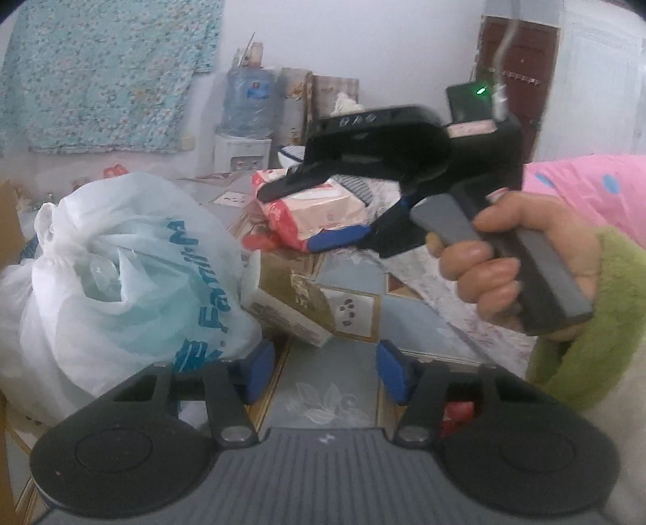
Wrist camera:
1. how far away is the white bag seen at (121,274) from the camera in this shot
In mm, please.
Estimated at 131 mm.
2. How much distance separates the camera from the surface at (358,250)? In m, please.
Somewhere near 0.373 m.
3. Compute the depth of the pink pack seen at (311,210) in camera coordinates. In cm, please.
Approximately 35.2 cm.
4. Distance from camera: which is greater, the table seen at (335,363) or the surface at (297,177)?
The table seen at (335,363) is the more distant one.
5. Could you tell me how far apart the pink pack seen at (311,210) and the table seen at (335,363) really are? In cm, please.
They're about 19.5 cm apart.
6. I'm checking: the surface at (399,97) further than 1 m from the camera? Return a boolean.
True
